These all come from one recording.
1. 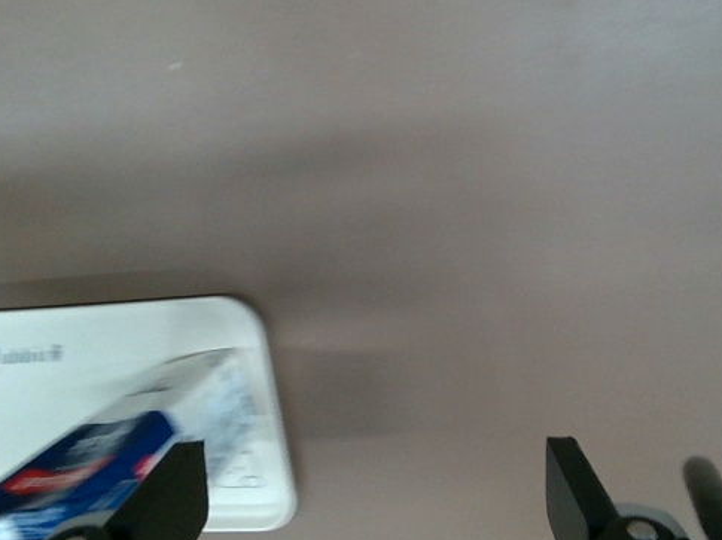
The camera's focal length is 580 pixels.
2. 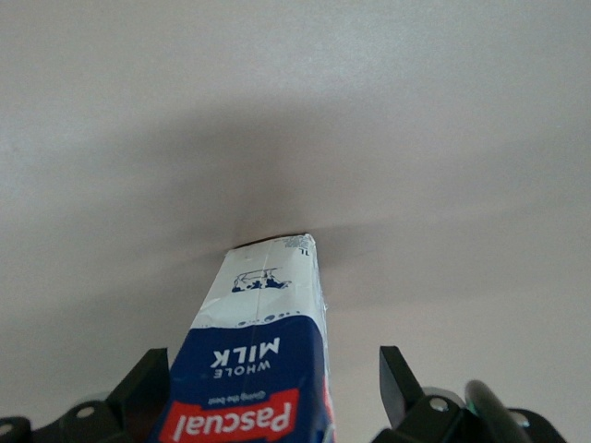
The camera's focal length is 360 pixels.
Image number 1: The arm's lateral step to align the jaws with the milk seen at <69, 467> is 183 millimeters to the left.
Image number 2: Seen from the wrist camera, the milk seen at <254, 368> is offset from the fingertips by 6 millimeters to the left.
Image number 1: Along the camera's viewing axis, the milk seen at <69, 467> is 322 millimeters out.
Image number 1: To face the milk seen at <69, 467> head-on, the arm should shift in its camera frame down.
